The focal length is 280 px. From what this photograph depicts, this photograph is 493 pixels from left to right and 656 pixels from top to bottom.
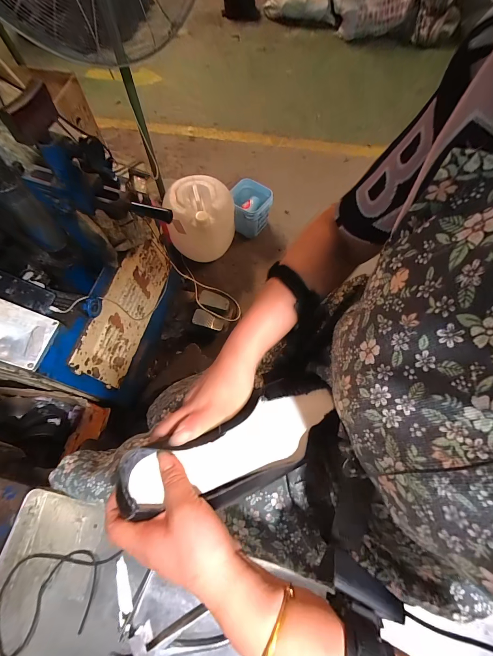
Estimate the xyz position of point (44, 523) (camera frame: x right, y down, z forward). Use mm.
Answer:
(-293, 284, 408)

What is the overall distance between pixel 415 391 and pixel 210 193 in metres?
1.344

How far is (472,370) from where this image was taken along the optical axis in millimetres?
155

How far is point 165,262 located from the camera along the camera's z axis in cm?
114.5

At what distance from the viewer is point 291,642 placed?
0.651 feet

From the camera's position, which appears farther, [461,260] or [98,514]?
[98,514]

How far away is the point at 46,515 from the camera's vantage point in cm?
41.2

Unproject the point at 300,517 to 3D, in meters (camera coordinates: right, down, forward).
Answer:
(0.066, 0.232, 0.342)

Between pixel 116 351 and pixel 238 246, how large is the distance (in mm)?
933

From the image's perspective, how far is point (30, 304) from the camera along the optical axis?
0.715 meters

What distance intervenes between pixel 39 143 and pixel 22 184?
177 millimetres

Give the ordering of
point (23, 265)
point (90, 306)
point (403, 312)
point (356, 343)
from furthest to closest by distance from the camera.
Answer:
point (23, 265), point (90, 306), point (356, 343), point (403, 312)

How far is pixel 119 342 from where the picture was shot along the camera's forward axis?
924 millimetres

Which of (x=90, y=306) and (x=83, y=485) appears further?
(x=90, y=306)

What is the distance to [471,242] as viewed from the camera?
16.2 cm

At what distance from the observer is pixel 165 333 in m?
1.338

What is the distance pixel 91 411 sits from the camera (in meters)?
0.880

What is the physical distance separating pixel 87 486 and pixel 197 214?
115.6 centimetres

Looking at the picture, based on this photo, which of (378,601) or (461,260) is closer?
(461,260)

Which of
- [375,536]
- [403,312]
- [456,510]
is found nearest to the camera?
[456,510]

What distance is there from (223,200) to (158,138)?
2.789ft

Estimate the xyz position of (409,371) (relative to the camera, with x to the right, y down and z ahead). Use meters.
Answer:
(0.110, 0.030, 0.191)

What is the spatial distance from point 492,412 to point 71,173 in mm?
639
